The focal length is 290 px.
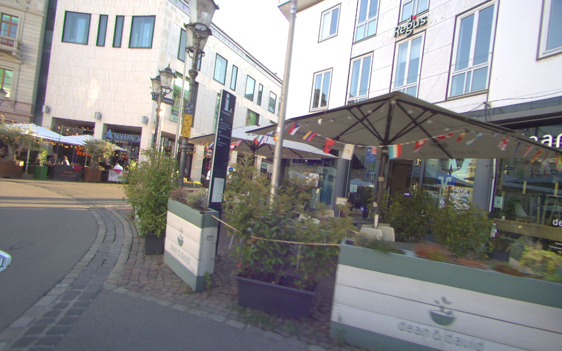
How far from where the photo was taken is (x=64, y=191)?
476 inches

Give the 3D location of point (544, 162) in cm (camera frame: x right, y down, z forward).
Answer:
(427, -32, 469)

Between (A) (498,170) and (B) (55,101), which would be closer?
(A) (498,170)

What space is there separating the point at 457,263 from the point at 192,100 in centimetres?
579

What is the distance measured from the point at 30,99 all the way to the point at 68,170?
11.4m

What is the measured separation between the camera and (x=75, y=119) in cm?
2360

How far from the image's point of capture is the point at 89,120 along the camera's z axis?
77.2 feet

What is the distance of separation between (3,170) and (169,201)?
51.1 feet

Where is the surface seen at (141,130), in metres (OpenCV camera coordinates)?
(-12.08, -4.38, 24.75)

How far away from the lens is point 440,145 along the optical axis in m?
6.49

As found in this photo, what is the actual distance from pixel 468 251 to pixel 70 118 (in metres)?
28.4

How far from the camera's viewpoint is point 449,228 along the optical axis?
5.62 m

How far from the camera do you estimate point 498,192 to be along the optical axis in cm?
823

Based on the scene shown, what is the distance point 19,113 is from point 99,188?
14.6 metres

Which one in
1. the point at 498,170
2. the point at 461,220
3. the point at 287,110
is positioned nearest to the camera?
the point at 287,110

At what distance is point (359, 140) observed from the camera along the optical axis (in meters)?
7.39

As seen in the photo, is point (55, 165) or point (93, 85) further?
point (93, 85)

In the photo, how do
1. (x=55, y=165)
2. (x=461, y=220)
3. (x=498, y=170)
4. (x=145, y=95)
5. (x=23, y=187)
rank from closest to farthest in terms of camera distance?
(x=461, y=220) < (x=498, y=170) < (x=23, y=187) < (x=55, y=165) < (x=145, y=95)

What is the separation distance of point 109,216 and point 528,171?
50662 mm

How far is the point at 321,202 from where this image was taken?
11.4 feet

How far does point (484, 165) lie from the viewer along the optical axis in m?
8.11

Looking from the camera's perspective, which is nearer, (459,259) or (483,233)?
(483,233)

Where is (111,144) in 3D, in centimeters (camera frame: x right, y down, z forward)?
(-1301, -289, 2197)
